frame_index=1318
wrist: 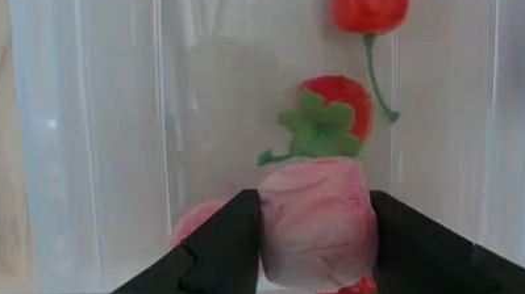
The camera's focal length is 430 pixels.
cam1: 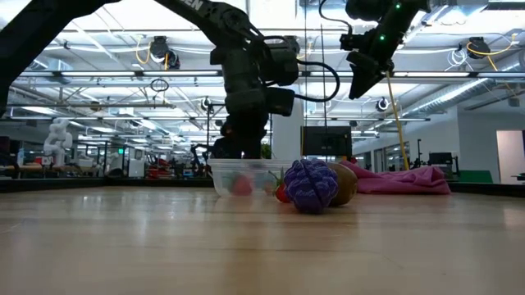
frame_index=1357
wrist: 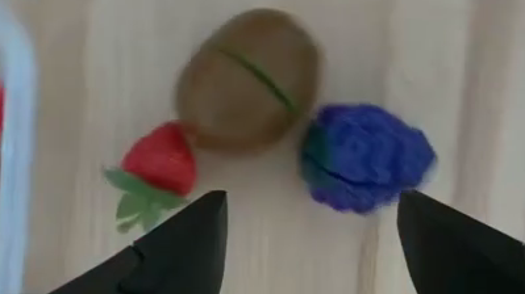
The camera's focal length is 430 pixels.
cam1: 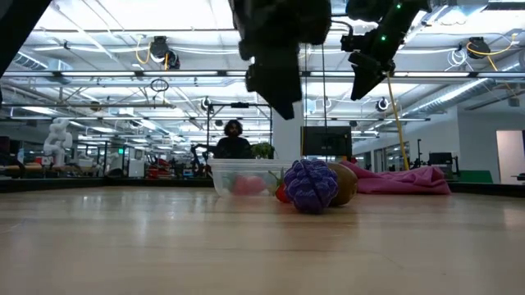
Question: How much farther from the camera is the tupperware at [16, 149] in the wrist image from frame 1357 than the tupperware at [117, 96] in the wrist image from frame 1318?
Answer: 50 mm.

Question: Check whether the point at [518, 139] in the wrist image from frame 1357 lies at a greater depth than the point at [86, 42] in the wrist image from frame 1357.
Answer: Yes.

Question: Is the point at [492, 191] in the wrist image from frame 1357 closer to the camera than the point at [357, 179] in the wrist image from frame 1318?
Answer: No.

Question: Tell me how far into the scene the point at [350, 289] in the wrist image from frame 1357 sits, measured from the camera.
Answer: 216 mm.

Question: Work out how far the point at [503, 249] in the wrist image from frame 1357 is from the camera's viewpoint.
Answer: 70 mm.

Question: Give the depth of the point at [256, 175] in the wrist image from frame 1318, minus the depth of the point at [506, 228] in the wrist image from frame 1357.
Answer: -75 mm.

